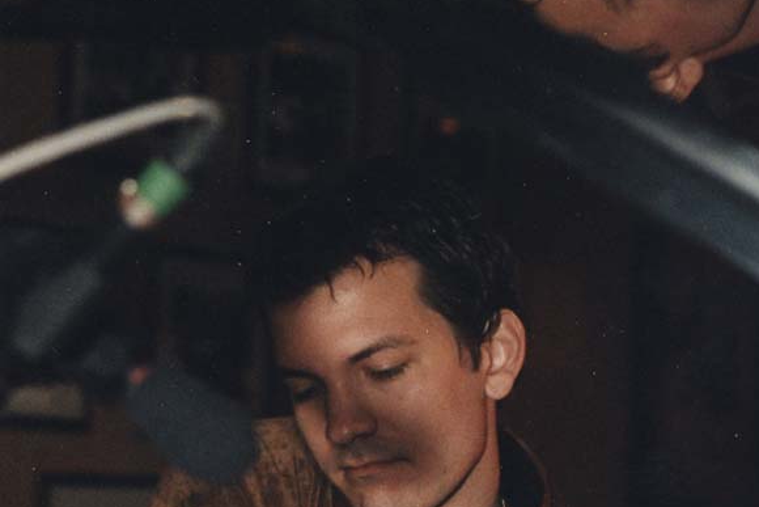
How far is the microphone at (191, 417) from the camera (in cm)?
125.5
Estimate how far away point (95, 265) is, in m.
1.252
